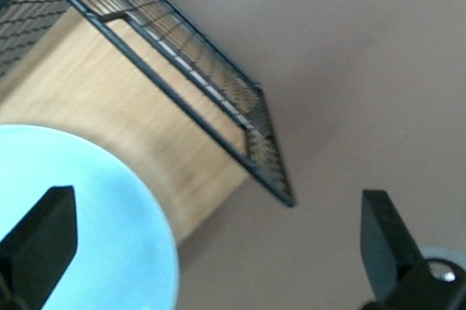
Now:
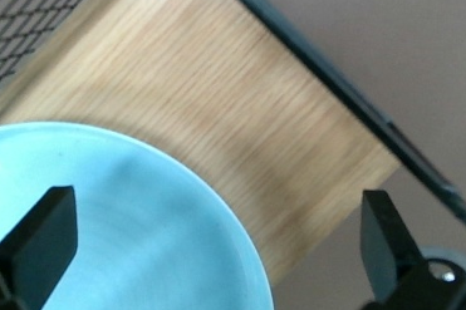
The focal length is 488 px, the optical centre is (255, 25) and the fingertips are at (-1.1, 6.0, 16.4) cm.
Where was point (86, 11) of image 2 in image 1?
[43, 46]
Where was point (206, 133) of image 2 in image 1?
[131, 132]
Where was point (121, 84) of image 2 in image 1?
[69, 98]
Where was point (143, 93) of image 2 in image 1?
[85, 104]
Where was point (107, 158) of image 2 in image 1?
[59, 150]
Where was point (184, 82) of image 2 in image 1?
[114, 96]
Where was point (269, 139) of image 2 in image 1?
[176, 136]
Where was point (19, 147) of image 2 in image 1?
out of view
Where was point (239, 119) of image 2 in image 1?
[154, 122]
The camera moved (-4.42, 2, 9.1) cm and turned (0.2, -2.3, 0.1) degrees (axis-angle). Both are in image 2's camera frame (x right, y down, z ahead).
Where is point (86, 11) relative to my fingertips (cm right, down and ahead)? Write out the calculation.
Match in image 1: (43, 46)
Lens distortion: small
Without the rotation = (43, 46) rotated by (-0.2, 2.3, -0.1) degrees = (66, 48)
Disparity in y = 48 - 11 = 37 px
Pixels from centre = 48 - 25 = 23 px
Depth = (focal length · move down - pixels from centre · move ahead) / disparity = (488 · 2 - 23 · 9.1) / 37 = (976 - 209.3) / 37 = 766.7 / 37 = 20.7 cm
Right of the camera = (x - centre x) · depth / focal length = (86 - 255) · 20.7 / 488 = -7.2 cm
Down from the camera = (y - centre y) · depth / focal length = (11 - 25) · 20.7 / 488 = -0.6 cm
From the fingertips = (right, down, depth) - fingertips = (-7.2, -0.6, 20.7) - (-1.1, 6.0, 16.4) = (-6.1, -6.6, 4.3) cm
Between the fingers? no
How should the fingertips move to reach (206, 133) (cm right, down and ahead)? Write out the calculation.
Match in image 1: (131, 132)
Lens distortion: small
Without the rotation = (131, 132) rotated by (-0.2, 2.3, -0.1) degrees = (152, 133)
Disparity in x = 152 - 206 = -54 px
Pixels from centre = 152 - 255 = -103 px
Depth = (focal length · move right - pixels from centre · move ahead) / disparity = (488 · (-4.42) - (-103) · 9.1) / (-54) = (-2156.96 - (-937.3)) / (-54) = -1219.66 / (-54) = 22.6 cm
Right of the camera = (x - centre x) · depth / focal length = (206 - 255) · 22.6 / 488 = -2.3 cm
Down from the camera = (y - centre y) · depth / focal length = (133 - 25) · 22.6 / 488 = 5.0 cm
From the fingertips = (right, down, depth) - fingertips = (-2.3, 5.0, 22.6) - (-1.1, 6.0, 16.4) = (-1.2, -1.0, 6.2) cm
Between the fingers? no
